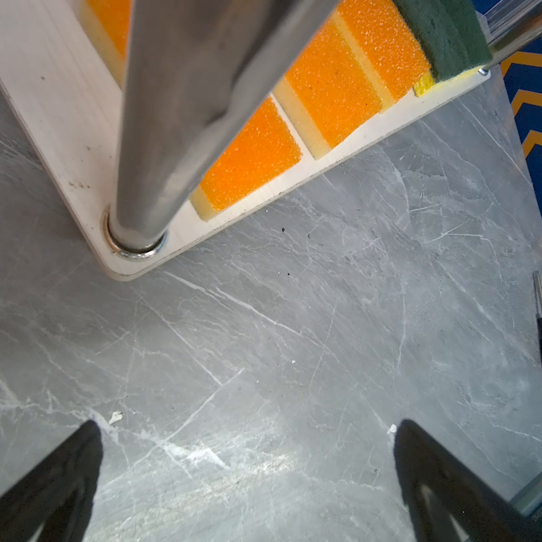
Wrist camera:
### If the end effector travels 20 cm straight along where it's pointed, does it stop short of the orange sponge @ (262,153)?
No.

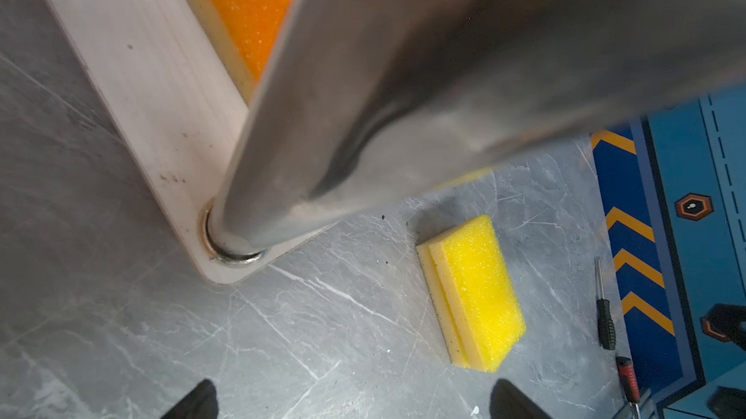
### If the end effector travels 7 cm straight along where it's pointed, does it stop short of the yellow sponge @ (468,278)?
Yes.

